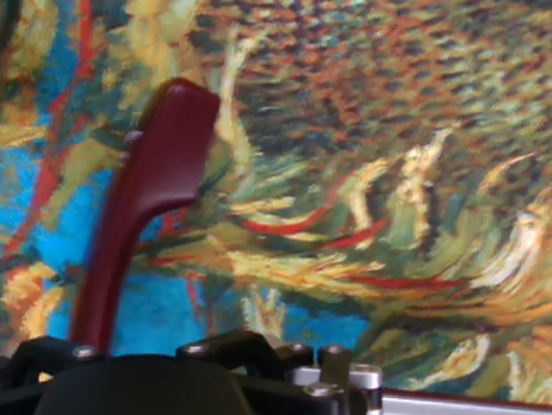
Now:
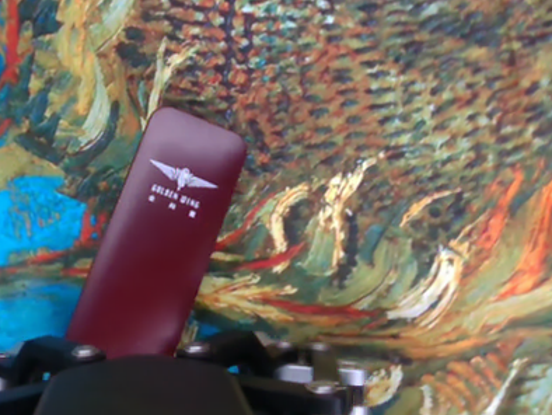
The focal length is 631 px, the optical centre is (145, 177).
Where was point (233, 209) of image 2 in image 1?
[312, 189]
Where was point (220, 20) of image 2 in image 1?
[290, 1]
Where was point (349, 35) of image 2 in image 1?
[417, 8]
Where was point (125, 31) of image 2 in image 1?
[196, 19]
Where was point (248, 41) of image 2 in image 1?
[318, 20]
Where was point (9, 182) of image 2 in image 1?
[88, 178]
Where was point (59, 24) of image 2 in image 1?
[129, 16]
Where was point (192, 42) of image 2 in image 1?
[263, 25]
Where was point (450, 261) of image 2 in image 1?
[530, 225]
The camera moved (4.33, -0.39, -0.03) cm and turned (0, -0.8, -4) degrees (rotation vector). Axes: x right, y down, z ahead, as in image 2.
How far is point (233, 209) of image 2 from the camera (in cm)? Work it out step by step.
Same point in image 1: (312, 189)
Lens distortion: small
Without the rotation = (312, 189) rotated by (0, 0.8, 4) degrees = (320, 201)
Disparity in x = 320 - 233 = 87 px
Pixels from centre = 320 - 145 = 175 px
Depth = (focal length · move right - pixels from centre · move ahead) / disparity = (631 · 4.33 - 175 · (-0.03)) / 87 = (2732.23 - (-5.25)) / 87 = 2737.48 / 87 = 31.5 cm
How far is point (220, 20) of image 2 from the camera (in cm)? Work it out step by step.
Same point in image 1: (290, 1)
Lens distortion: small
Without the rotation = (290, 1) rotated by (0, 0.8, 4) degrees = (311, 11)
Disparity in x = 311 - 220 = 91 px
Pixels from centre = 311 - 145 = 166 px
Depth = (focal length · move right - pixels from centre · move ahead) / disparity = (631 · 4.33 - 166 · (-0.03)) / 91 = (2732.23 - (-4.98)) / 91 = 2737.21 / 91 = 30.1 cm
